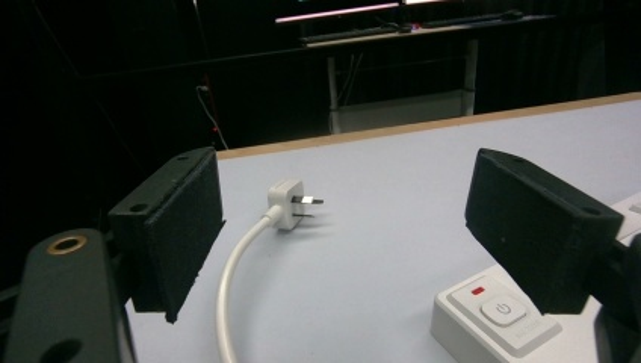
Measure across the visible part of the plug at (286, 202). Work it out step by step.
Real size ≈ 3.6 cm
Endpoints: (271, 188), (302, 217)
Size in the image = √((302 - 271)² + (217 - 188)²) = 42 px
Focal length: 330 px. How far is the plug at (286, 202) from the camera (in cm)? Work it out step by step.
Depth = focal length × real size / size in the image = 330 × 3.6 / 42 = 28.3 cm
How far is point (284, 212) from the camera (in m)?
0.261
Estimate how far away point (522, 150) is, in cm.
37.1
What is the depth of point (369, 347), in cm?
16.8
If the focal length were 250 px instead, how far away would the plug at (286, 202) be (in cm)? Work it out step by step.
Depth = focal length × real size / size in the image = 250 × 3.6 / 42 = 21.4 cm
